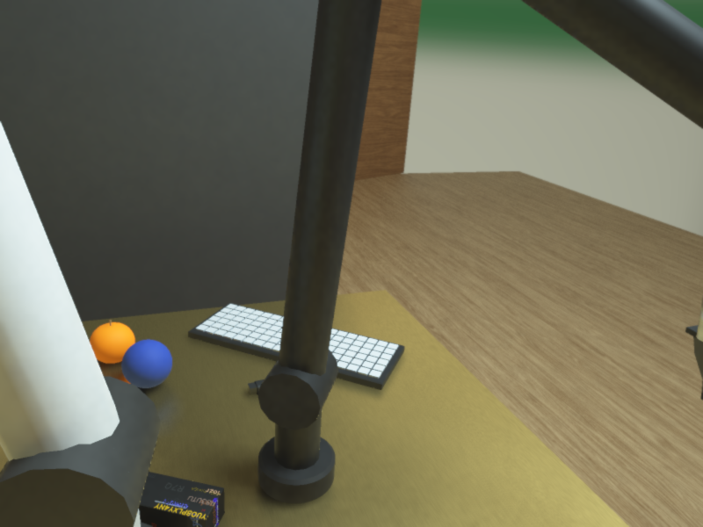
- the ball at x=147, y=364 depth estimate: 78.5 centimeters.
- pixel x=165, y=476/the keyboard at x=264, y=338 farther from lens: The keyboard at x=264, y=338.
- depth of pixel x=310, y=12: 128.3 centimeters.
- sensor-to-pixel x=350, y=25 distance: 45.6 centimeters.
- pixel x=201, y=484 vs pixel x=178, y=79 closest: Pixel x=201, y=484.
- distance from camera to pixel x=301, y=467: 63.7 centimeters.
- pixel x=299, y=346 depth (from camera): 57.6 centimeters.
